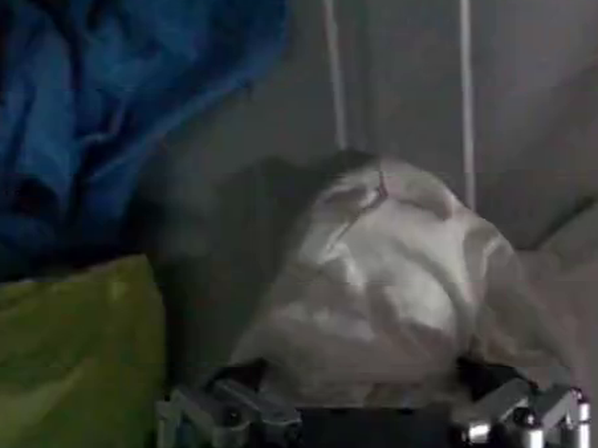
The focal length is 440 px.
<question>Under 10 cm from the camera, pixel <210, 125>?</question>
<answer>No.</answer>
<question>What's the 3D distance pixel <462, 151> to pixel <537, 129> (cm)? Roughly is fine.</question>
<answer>Approximately 4 cm.</answer>
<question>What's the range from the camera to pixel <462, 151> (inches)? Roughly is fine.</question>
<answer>Approximately 8 in.</answer>
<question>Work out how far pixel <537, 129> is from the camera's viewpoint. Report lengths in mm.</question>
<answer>Approximately 191 mm.</answer>
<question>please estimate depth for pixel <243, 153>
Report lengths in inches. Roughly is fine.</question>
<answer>Approximately 9 in.</answer>
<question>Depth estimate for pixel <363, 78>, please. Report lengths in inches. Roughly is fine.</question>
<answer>Approximately 8 in.</answer>
